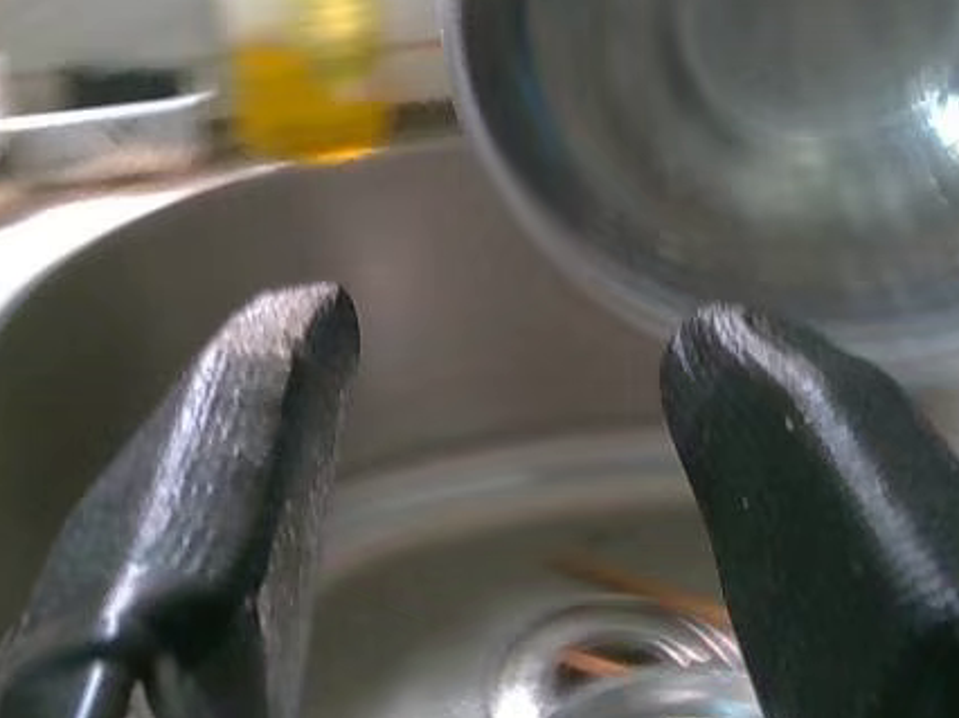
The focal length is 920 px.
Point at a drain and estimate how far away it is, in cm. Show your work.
Pixel: (595, 640)
Opposite edges: (492, 693), (700, 621)
Size in the image = sqrt((700 - 492)^2 + (693 - 621)^2) = 220 px
Actual size ≈ 9.8 cm
Distance = focal length * actual size / size in the image = 920 * 9.8 / 220 = 41.0 cm
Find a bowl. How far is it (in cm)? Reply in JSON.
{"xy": [800, 3], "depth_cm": 19.6}
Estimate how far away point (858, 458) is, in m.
0.065
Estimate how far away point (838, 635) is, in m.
0.063
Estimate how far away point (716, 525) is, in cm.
9.0
